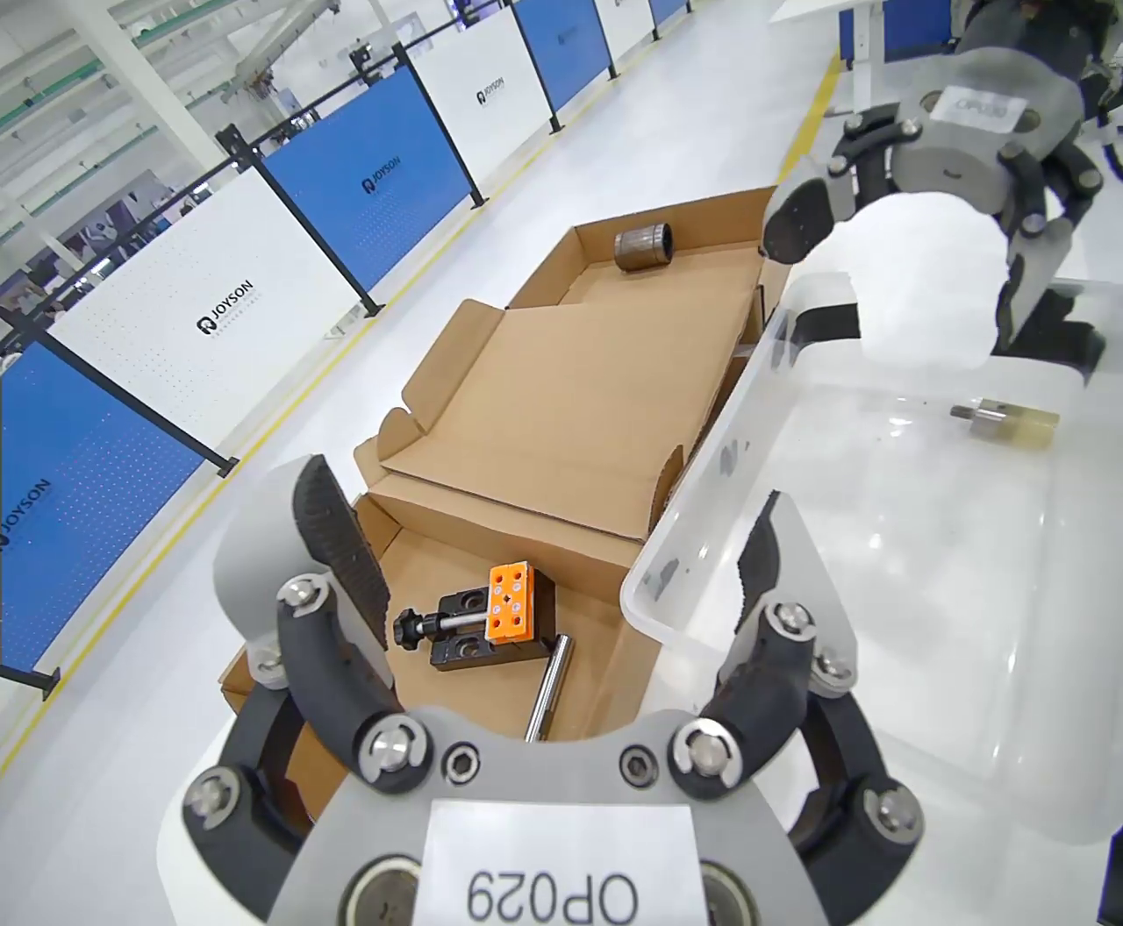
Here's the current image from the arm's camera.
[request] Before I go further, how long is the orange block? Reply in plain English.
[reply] Tip to tip, the orange block measures about 0.056 metres.
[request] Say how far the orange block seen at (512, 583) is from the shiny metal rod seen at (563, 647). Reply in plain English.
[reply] The segment joining the orange block seen at (512, 583) and the shiny metal rod seen at (563, 647) has a length of 0.059 metres.
